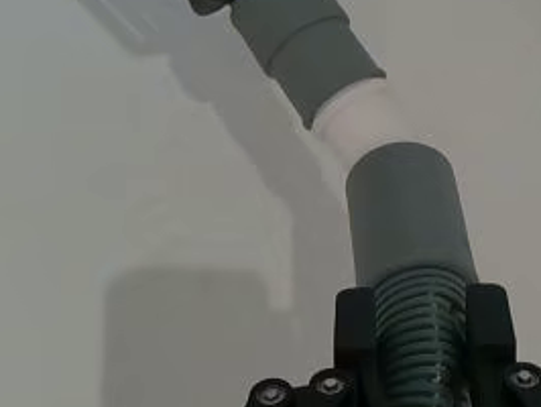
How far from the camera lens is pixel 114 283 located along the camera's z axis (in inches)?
10.05

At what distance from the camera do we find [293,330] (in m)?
0.266

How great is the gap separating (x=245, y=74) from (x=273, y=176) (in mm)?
45

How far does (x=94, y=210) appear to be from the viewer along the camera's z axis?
0.874 ft

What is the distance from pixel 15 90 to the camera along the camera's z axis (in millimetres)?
275

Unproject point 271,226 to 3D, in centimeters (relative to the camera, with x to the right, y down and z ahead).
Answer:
(0.1, 0.8, 28.3)

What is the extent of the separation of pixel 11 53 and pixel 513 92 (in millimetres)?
216

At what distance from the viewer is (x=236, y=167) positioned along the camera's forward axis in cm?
29.1

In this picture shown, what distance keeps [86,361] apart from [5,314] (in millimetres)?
26

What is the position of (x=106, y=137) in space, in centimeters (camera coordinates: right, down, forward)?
(-5.4, -2.2, 28.0)

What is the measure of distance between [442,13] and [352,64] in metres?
0.202

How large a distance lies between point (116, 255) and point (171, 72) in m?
0.077

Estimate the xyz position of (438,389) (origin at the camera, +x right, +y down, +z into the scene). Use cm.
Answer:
(3.3, 3.7, 15.5)

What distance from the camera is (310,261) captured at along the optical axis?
28.1 centimetres

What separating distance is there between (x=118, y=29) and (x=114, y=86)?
0.083 feet

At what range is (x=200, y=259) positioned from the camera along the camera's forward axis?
26.9 cm

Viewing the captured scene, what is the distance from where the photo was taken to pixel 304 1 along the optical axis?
0.197 m

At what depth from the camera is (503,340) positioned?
0.494 feet
